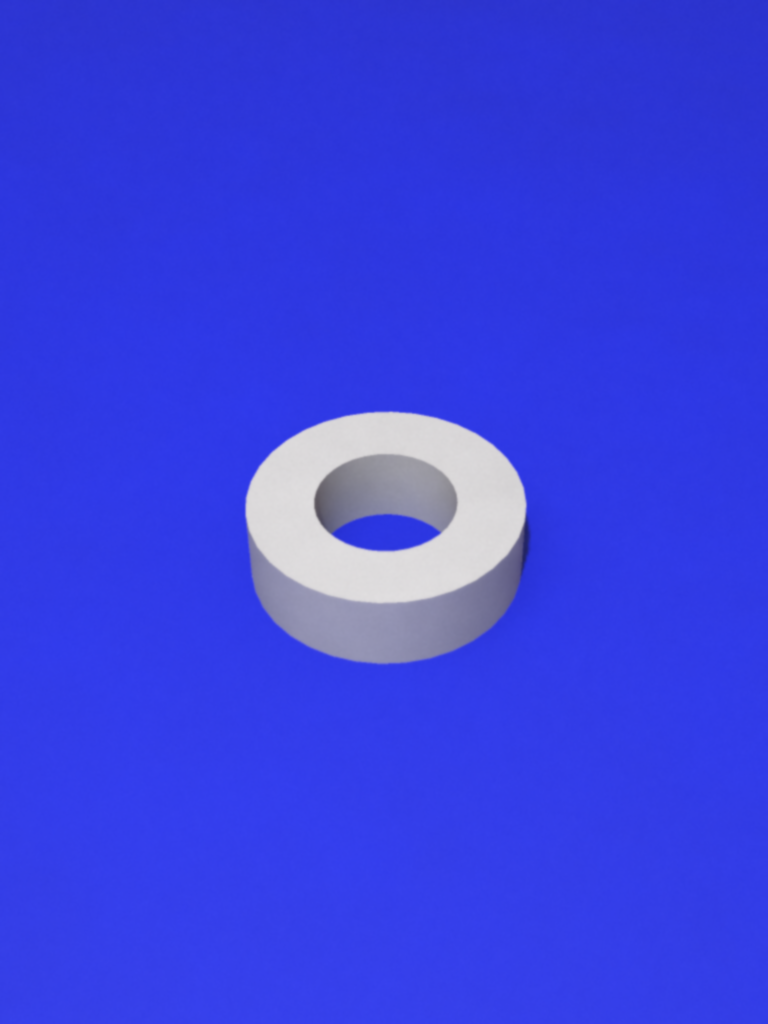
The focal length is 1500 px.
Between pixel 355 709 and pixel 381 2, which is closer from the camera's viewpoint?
pixel 355 709

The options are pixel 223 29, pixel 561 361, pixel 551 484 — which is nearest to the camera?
pixel 551 484

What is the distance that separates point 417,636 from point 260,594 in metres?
0.04

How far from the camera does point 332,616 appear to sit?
316 millimetres

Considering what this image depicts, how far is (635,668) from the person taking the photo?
0.32m

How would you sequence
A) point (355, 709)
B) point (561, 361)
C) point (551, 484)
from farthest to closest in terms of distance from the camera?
point (561, 361), point (551, 484), point (355, 709)

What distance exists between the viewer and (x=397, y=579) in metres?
0.32

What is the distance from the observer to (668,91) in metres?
0.51

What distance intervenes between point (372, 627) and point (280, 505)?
37 millimetres

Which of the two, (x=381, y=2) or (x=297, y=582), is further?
(x=381, y=2)

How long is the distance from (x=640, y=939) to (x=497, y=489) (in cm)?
10.5

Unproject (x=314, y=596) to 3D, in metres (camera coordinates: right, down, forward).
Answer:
(-0.015, 0.018, 0.314)

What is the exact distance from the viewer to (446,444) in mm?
346

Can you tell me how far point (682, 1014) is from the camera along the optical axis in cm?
26.3

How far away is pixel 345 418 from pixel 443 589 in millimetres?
60

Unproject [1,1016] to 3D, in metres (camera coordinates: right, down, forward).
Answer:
(-0.067, 0.089, 0.264)

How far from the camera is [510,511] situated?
33.0cm

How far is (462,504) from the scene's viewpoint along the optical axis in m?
0.33

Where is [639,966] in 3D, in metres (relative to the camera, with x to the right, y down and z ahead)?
(0.046, 0.082, 0.270)

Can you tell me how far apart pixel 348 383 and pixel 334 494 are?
2.24 inches

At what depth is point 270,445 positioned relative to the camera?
1.234ft

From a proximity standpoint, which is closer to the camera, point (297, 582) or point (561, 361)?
point (297, 582)
